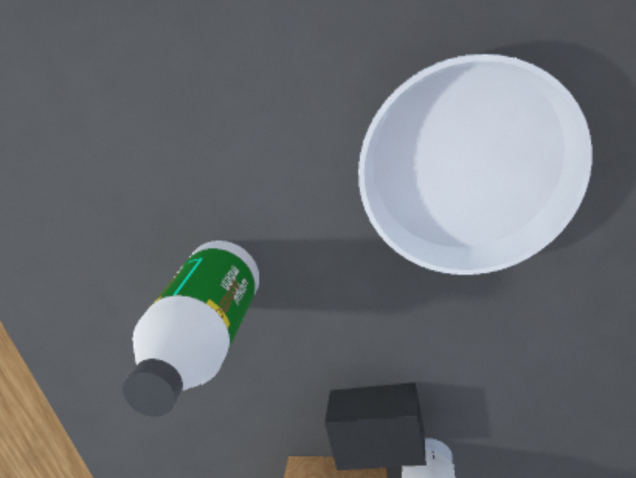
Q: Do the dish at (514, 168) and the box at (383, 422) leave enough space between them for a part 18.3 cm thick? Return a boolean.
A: false
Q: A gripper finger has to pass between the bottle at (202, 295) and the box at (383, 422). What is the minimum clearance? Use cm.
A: about 10.5 cm
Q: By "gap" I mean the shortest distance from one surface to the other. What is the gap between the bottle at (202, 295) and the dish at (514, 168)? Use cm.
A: about 10.0 cm
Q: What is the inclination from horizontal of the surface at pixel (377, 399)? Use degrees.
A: about 90 deg
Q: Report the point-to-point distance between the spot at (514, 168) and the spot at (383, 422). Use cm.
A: about 20.8 cm
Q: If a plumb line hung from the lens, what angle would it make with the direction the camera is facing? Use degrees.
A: about 23 deg
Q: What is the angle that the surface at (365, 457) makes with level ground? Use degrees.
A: about 0 deg
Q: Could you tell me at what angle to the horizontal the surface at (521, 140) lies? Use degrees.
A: about 0 deg
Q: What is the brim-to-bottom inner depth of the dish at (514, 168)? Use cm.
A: about 2.6 cm
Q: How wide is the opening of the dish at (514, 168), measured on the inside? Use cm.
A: about 13.3 cm
